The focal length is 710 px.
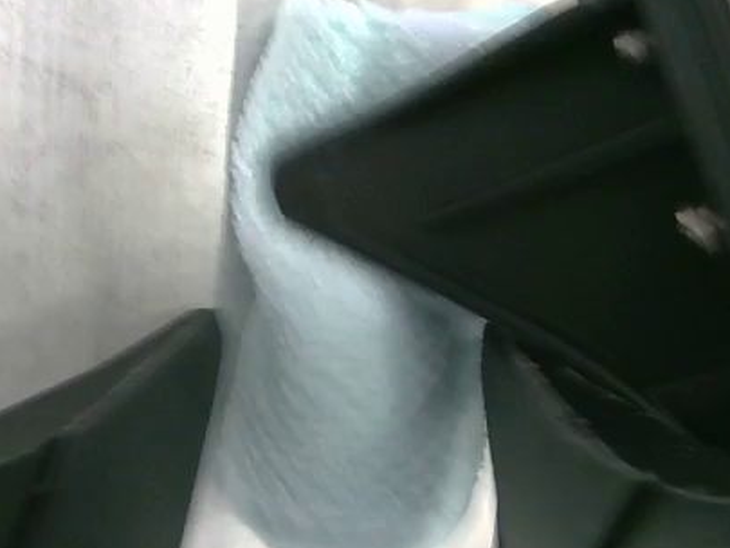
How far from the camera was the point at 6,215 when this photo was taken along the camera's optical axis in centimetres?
10.8

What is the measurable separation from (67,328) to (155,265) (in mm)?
21

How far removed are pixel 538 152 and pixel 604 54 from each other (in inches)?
0.75

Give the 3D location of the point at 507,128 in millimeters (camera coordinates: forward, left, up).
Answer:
(124, -25, 26)

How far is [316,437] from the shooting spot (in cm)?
15.3

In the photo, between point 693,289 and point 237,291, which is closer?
point 693,289

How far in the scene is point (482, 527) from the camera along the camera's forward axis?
31.7 cm

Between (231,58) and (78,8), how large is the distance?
0.116ft

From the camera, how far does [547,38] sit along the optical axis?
114mm

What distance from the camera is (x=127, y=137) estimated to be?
0.408 ft

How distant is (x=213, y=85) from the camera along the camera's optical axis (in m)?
0.139

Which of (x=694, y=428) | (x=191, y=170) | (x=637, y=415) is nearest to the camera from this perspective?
(x=637, y=415)

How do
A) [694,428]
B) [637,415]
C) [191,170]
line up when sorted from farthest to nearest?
[191,170]
[694,428]
[637,415]

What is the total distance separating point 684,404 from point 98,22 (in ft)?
0.379

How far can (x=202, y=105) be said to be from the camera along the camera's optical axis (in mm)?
137

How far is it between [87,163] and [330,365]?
0.063m

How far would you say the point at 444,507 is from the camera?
0.539 ft

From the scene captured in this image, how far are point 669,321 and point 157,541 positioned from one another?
8.9cm

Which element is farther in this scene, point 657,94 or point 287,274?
point 287,274

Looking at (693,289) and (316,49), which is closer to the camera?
(693,289)

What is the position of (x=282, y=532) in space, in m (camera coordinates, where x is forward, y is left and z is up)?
(0.156, 0.018, -0.056)

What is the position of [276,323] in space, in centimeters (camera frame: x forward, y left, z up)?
(15.2, 1.9, -1.0)

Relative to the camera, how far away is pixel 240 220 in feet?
0.488
